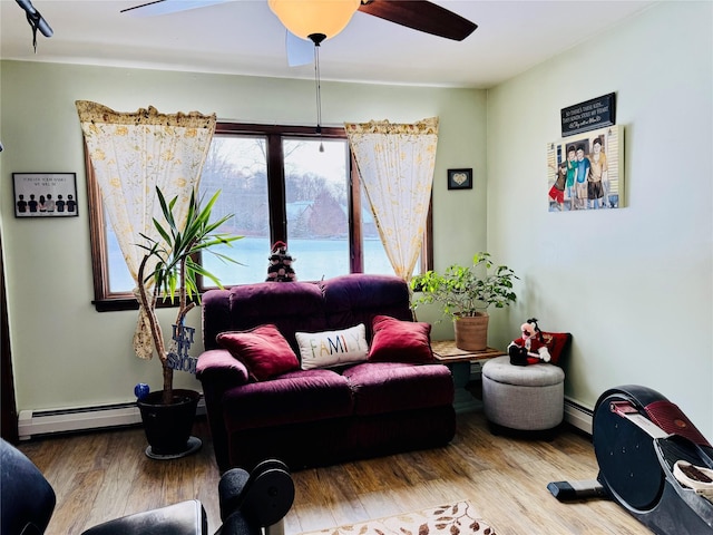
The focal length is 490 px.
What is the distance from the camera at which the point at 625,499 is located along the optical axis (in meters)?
2.27

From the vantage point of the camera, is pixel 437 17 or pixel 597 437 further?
pixel 597 437

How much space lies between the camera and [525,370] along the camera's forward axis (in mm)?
3166

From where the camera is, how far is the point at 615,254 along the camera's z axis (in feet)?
9.64

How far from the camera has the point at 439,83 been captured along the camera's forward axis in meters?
3.99

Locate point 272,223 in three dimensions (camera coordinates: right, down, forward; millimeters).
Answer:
(-655, -342, 3789)

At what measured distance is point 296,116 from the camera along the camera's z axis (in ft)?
12.4

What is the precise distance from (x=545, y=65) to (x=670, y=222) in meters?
1.53

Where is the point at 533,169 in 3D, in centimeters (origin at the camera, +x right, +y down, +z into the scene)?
(132, -73, 365)

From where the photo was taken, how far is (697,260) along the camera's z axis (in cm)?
244

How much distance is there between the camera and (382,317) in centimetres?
357

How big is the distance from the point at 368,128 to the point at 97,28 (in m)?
1.94

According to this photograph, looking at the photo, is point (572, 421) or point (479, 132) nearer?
point (572, 421)

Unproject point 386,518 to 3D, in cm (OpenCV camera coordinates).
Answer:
(14, 120, 233)

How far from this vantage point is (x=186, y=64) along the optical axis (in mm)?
3361

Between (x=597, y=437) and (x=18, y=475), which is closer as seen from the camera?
(x=18, y=475)

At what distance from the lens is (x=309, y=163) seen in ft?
12.7

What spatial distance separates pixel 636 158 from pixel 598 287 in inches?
31.9

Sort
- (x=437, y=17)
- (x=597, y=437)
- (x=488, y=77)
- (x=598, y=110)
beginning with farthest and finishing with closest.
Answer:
(x=488, y=77)
(x=598, y=110)
(x=597, y=437)
(x=437, y=17)

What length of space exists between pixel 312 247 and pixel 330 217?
0.29m

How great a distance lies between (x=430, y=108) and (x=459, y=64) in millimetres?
605

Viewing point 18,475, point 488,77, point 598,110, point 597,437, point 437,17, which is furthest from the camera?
point 488,77

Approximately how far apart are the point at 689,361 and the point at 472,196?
2171mm
